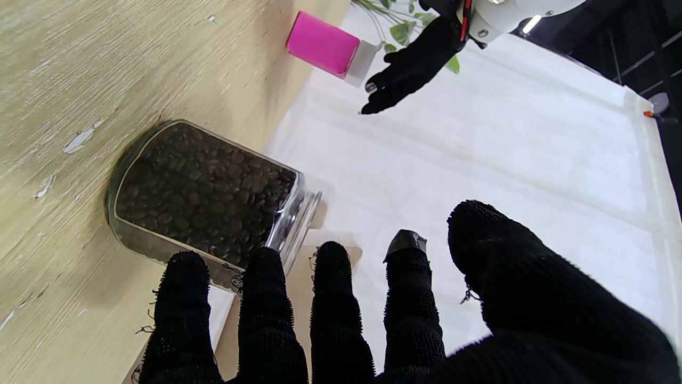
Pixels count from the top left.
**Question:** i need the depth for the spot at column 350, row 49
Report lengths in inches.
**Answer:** roughly 17.6 in

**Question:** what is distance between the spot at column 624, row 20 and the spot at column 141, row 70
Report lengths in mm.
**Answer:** roughly 4369 mm

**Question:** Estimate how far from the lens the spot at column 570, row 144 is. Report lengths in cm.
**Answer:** roughly 84.8 cm

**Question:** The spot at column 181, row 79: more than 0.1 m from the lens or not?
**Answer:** yes

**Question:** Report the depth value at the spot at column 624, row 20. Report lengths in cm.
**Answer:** roughly 286.0 cm

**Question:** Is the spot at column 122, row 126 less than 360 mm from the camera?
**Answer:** yes

